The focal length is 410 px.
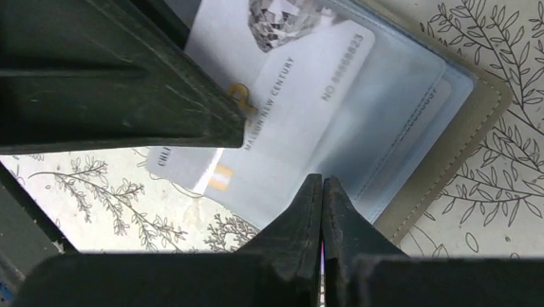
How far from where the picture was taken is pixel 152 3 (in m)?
0.14

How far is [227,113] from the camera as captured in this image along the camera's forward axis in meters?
0.13

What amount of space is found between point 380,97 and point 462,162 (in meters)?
0.04

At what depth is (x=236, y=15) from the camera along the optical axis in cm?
12.7

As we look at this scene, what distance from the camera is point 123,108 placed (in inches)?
5.18

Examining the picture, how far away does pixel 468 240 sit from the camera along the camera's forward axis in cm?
14.1

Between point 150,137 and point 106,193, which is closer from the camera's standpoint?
point 150,137

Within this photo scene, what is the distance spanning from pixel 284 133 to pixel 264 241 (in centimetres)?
6.0

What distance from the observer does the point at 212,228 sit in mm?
197

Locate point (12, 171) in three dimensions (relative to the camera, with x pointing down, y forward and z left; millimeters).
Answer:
(10, 264, 152)

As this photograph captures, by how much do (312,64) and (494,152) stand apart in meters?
0.07

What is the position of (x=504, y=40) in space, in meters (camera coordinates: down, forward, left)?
(-0.037, 0.125, -0.076)

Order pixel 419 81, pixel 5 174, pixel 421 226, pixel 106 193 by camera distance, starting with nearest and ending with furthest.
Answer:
pixel 419 81, pixel 421 226, pixel 106 193, pixel 5 174

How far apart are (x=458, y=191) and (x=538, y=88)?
4.4 centimetres

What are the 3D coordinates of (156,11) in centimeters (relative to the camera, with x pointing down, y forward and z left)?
(-4.6, 13.5, 3.7)

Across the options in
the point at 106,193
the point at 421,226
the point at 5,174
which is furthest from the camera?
the point at 5,174

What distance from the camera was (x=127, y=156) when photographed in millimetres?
216

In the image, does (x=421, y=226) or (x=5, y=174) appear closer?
(x=421, y=226)

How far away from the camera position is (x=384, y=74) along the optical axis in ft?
0.42

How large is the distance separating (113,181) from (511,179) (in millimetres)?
187

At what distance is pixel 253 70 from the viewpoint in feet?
0.44

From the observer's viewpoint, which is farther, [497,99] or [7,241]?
[7,241]

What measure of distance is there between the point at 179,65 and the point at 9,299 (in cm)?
23.8
